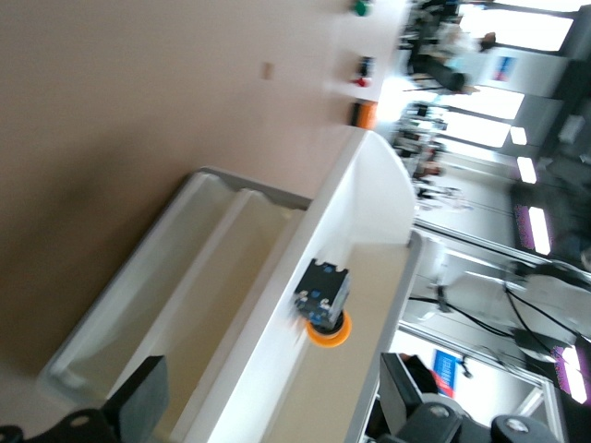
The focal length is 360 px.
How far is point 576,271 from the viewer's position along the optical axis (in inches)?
29.64

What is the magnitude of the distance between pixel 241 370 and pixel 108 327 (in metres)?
0.224

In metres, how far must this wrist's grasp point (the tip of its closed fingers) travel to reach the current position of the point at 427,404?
0.075

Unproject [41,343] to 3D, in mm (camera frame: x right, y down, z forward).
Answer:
(-232, 107, 320)

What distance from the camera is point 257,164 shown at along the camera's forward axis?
611 mm

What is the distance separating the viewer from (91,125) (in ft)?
0.980

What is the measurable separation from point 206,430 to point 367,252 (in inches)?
9.63

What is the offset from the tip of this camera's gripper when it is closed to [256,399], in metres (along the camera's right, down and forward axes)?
(-0.020, 0.064, 0.094)

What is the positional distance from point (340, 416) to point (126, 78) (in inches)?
13.64

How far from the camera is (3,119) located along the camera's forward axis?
23.8 cm

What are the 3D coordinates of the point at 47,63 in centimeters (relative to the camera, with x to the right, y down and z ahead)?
(-17.8, -11.5, 25.2)

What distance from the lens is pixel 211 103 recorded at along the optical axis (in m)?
0.440

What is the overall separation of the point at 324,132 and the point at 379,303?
0.646 meters

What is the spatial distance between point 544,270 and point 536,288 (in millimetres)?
48

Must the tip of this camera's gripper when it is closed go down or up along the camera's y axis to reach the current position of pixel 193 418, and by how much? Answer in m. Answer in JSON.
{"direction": "down", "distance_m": 0.056}

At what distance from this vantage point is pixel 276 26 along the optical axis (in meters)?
0.526

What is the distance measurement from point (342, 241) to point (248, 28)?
312mm

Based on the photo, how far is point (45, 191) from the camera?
0.280m

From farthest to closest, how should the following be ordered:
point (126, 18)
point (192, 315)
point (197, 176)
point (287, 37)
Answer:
point (287, 37) > point (197, 176) > point (192, 315) > point (126, 18)

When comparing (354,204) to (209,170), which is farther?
(209,170)

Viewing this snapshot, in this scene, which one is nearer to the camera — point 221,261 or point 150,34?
point 150,34

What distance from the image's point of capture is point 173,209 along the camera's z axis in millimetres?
413

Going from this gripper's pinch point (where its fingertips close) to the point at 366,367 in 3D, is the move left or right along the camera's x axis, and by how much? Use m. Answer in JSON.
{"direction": "right", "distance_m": 0.070}

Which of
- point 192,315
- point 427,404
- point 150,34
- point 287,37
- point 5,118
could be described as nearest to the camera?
point 427,404

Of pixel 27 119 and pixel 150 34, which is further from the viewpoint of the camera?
pixel 150 34

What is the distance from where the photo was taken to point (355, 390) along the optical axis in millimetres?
306

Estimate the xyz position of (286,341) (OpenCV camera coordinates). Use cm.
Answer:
(-0.9, 9.1, 28.0)
